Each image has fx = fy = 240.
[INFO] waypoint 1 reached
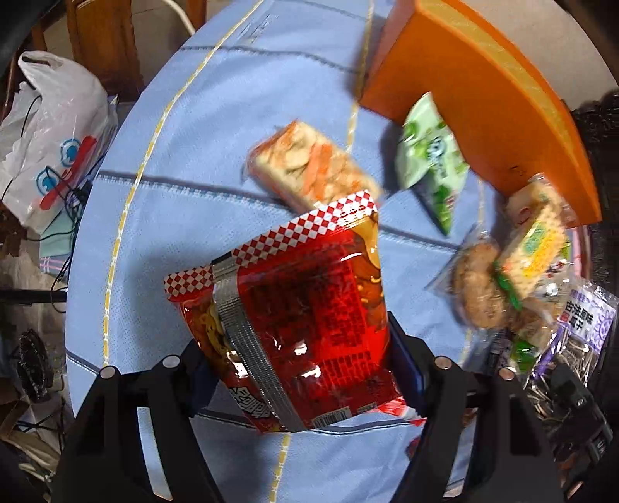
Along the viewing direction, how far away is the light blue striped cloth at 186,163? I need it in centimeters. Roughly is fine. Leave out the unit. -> 15
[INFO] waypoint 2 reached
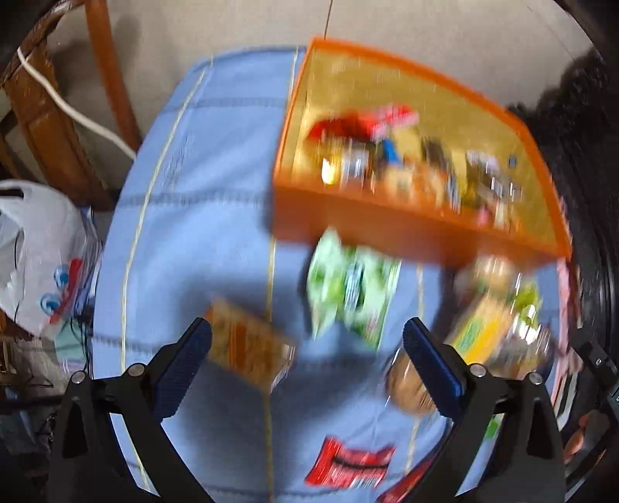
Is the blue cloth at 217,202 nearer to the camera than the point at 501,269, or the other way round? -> point at 501,269
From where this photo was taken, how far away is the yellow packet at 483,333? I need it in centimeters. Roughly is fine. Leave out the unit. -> 15
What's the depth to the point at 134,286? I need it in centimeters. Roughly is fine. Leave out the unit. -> 20
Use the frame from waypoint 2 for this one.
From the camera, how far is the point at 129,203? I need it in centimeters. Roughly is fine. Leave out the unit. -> 22
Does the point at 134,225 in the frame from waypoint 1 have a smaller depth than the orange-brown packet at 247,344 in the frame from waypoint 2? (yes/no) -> Yes.
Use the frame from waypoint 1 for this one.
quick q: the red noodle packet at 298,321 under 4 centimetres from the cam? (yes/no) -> No.
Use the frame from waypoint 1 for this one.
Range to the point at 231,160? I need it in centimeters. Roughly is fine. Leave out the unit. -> 16
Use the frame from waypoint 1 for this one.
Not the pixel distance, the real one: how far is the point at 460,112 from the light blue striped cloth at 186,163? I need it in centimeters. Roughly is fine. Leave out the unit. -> 22
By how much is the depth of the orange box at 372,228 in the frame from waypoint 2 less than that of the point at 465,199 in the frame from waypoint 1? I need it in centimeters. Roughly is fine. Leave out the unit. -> 3
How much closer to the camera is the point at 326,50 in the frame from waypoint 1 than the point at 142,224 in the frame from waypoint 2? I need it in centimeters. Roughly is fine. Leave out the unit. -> 3
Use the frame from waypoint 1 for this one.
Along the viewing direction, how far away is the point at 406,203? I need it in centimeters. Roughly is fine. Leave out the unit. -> 18
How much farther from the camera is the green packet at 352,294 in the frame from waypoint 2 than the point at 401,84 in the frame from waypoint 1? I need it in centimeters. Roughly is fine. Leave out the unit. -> 6
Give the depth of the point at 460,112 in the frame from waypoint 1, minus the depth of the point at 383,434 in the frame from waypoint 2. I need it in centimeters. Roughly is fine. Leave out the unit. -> -5
